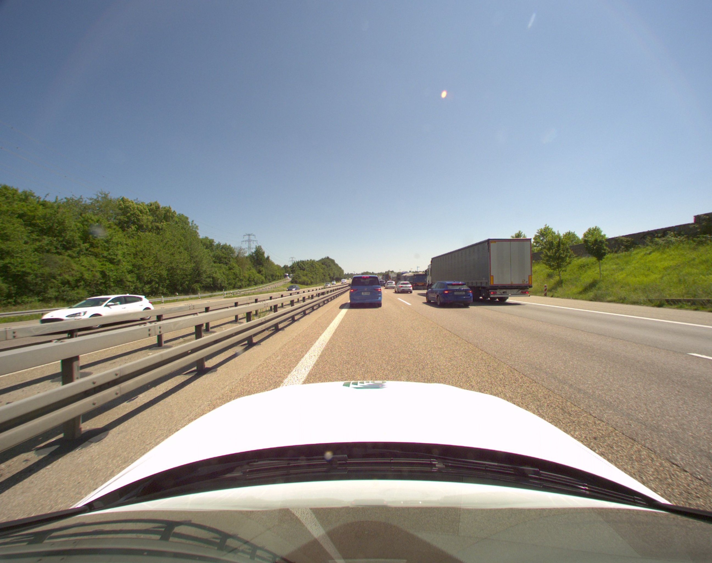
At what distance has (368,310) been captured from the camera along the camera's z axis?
1406 centimetres

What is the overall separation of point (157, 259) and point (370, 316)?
158 feet

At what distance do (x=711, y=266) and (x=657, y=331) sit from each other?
15.9 metres

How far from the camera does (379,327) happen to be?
349 inches

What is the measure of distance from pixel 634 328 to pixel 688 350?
2.90m

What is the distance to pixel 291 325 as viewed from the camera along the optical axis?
9.58m

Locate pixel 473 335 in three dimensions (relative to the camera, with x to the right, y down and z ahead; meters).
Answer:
(3.06, 1.49, 7.24)

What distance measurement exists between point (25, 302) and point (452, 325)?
1487 inches

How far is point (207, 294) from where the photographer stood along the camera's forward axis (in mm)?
61205

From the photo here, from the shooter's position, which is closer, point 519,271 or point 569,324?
point 569,324

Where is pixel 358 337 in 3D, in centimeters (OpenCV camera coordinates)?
(-7, 156, 733)

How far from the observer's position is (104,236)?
3557cm

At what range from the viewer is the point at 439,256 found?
2646 cm

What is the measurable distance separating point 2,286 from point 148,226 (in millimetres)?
30488

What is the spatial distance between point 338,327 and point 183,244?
52.9 m

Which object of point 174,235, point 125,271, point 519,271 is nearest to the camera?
point 519,271

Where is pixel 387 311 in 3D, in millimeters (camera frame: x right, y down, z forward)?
(1363, 1605, 13554)

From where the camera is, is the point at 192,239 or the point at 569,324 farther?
the point at 192,239

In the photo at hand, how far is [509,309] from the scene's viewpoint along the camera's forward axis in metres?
13.3

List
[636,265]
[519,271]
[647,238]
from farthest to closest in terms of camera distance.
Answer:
[647,238], [636,265], [519,271]

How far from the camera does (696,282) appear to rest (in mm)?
15928

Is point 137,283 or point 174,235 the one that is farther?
point 174,235

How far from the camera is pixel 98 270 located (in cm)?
3137
